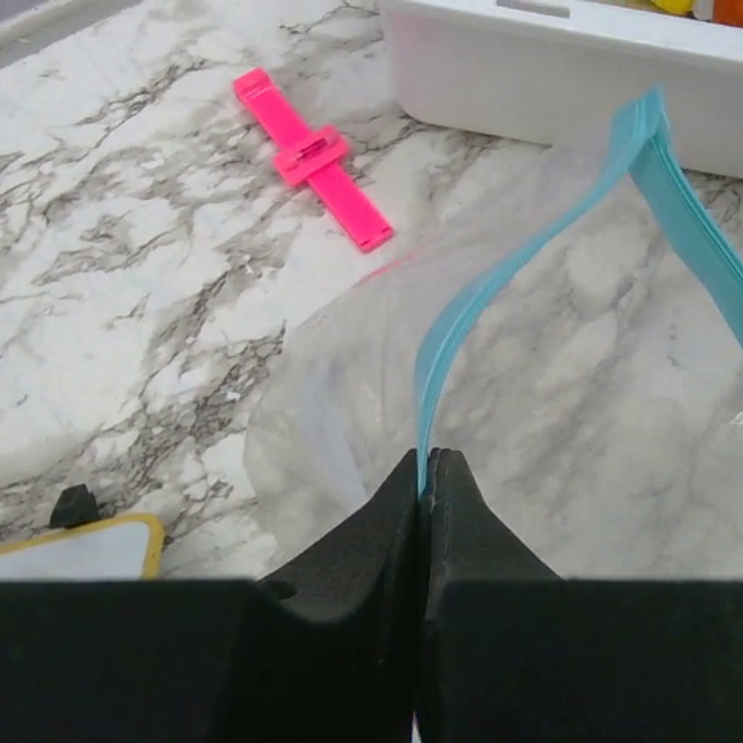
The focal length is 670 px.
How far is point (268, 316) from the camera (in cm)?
43.4
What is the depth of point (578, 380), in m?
0.436
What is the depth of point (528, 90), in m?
0.411
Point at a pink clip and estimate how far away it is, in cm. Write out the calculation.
Pixel: (313, 150)
Edges: (236, 80), (390, 235)
Apparent span = √((390 - 236)² + (235 - 80)²) = 218 px
Actual span ≈ 15.7 cm
Depth = focal length · actual span / apparent span = 670 · 15.7 / 218 = 48.3 cm
